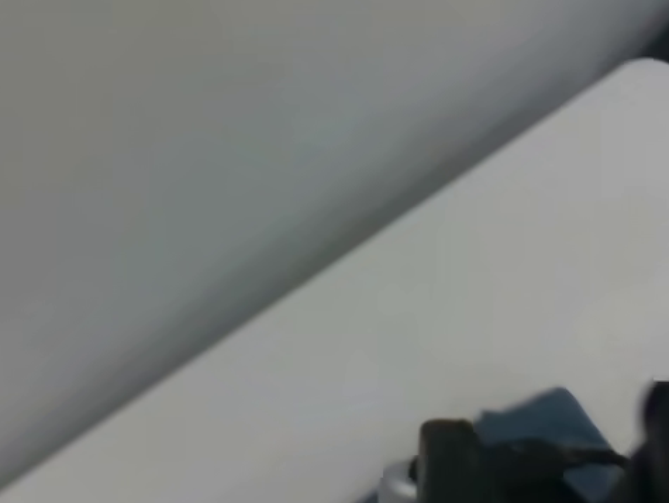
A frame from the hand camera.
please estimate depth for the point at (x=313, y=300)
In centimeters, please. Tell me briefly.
The depth at the point at (x=313, y=300) is 60.3 centimeters.
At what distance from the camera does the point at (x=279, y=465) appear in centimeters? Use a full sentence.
Seen from the camera, the point at (x=279, y=465) lies at a depth of 51.4 centimeters.
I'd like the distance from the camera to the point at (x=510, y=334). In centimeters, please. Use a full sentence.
The z-distance from the camera to the point at (x=510, y=334) is 55.4 centimeters.
